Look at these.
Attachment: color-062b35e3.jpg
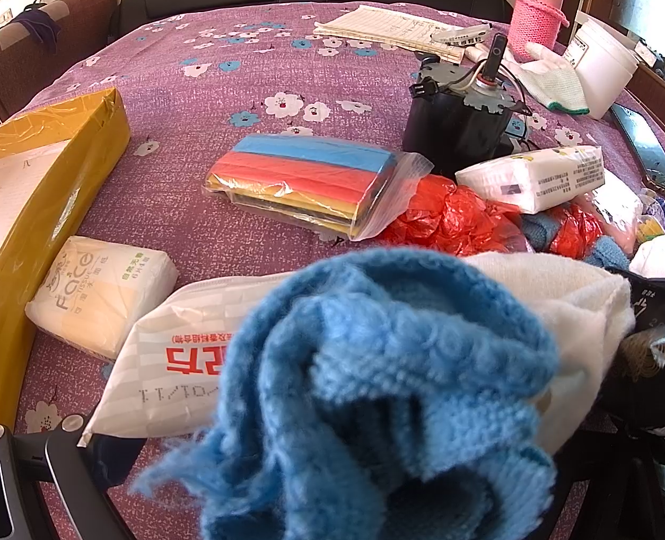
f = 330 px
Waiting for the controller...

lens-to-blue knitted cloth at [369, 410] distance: 5 cm
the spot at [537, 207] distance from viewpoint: 11 cm
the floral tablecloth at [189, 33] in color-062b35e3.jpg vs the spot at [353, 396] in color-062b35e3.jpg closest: the spot at [353, 396] in color-062b35e3.jpg
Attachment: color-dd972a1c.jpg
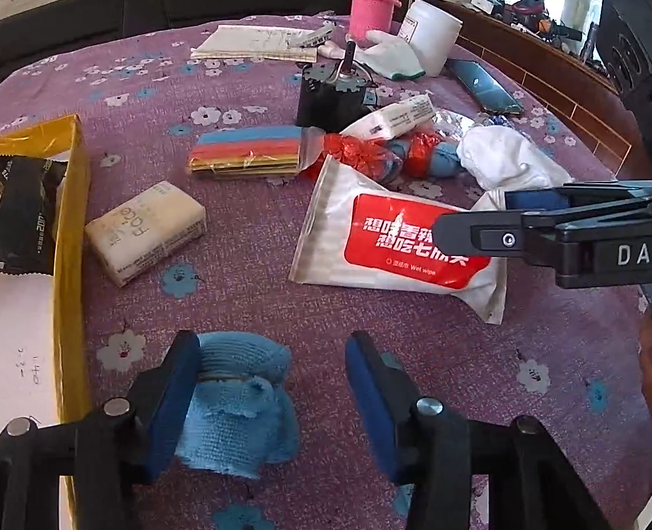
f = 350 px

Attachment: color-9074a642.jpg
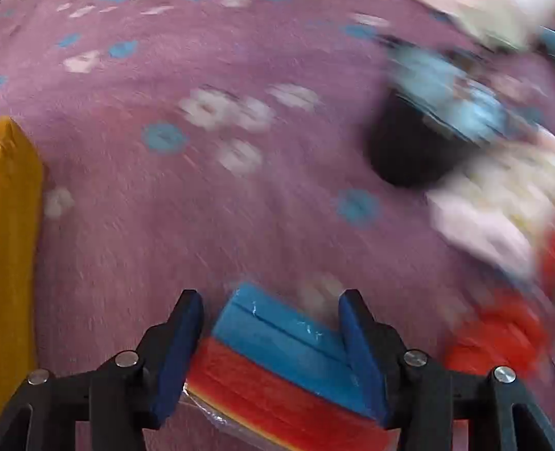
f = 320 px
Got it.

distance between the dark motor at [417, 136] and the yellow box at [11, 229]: 19 cm
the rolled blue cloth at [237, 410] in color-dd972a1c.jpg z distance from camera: 10 cm
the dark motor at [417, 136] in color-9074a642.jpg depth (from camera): 13 cm
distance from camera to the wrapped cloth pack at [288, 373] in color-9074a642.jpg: 9 cm
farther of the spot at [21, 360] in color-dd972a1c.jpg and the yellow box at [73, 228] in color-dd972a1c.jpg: the yellow box at [73, 228] in color-dd972a1c.jpg
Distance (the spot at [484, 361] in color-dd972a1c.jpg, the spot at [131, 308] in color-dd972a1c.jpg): 19 cm
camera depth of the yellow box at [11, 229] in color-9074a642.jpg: 11 cm
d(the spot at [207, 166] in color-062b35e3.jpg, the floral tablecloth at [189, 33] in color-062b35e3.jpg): 39 cm
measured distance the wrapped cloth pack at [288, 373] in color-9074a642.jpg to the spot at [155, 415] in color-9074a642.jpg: 4 cm
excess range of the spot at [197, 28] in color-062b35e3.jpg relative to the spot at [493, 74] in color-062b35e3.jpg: 24 cm
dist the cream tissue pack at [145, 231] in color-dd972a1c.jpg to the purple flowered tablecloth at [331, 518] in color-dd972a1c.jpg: 17 cm
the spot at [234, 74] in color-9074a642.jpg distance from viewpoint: 18 cm
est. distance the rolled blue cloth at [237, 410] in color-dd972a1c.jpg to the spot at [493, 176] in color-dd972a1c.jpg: 23 cm
